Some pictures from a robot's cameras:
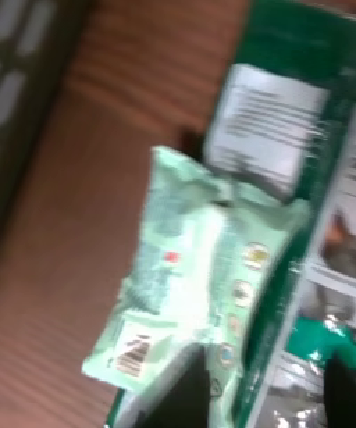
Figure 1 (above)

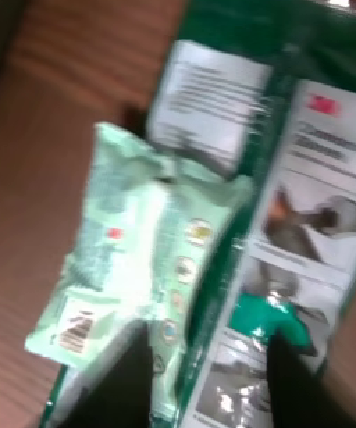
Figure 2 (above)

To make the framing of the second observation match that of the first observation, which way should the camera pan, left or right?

Left.

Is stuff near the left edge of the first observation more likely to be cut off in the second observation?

Yes.

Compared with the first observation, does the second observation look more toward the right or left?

Right.

